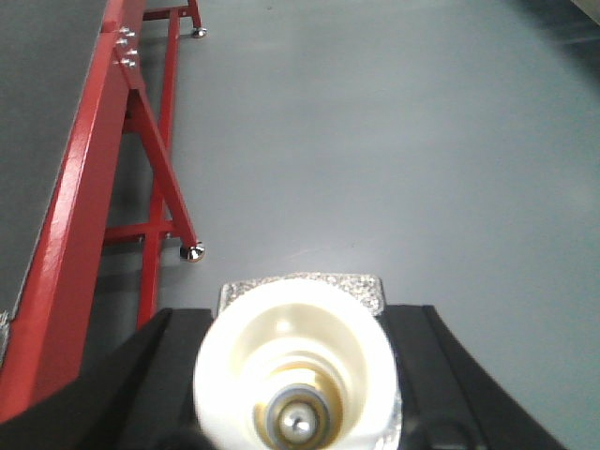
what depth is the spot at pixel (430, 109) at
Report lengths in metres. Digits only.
1.85
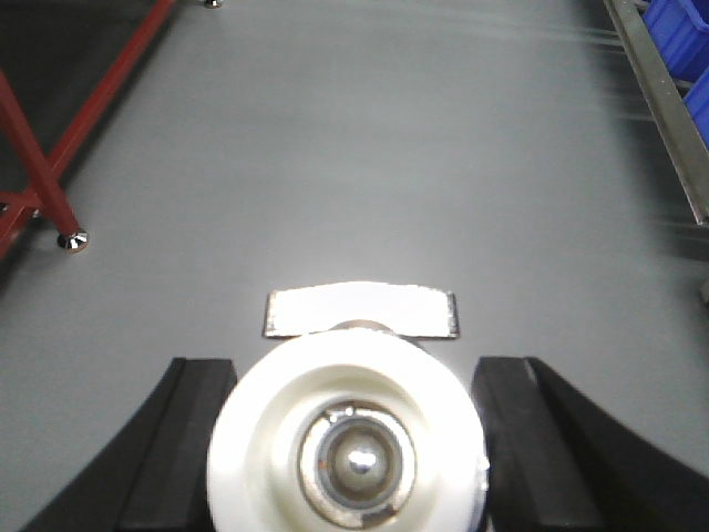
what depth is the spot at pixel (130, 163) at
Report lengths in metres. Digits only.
1.67
